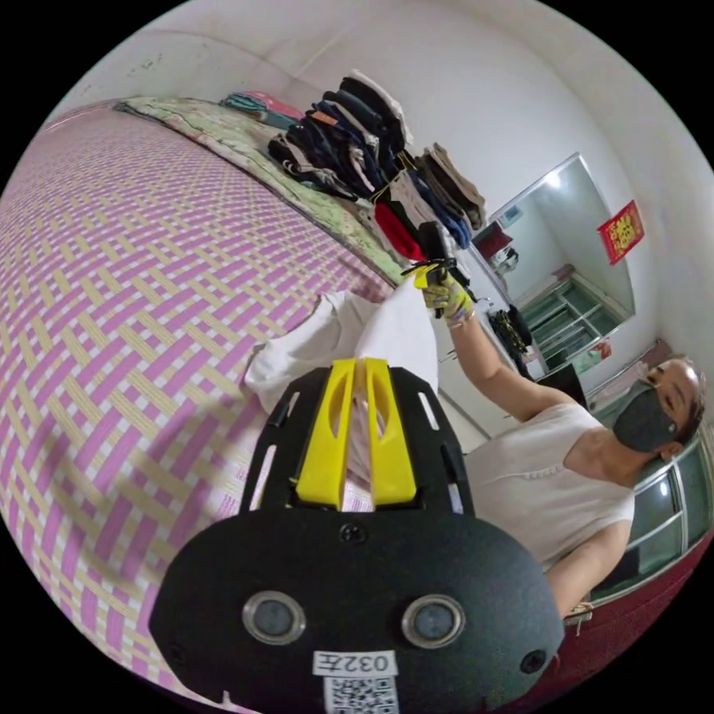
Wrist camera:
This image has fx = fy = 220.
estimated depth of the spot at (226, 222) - 14 inches
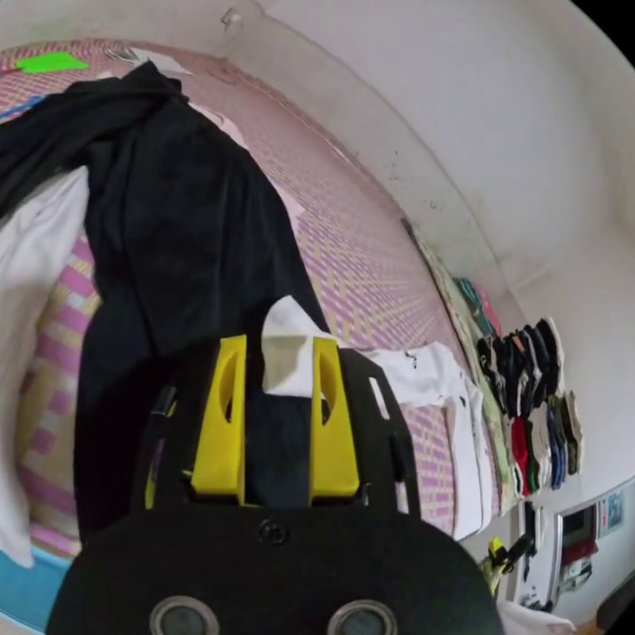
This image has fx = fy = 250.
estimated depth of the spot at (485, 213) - 62 inches
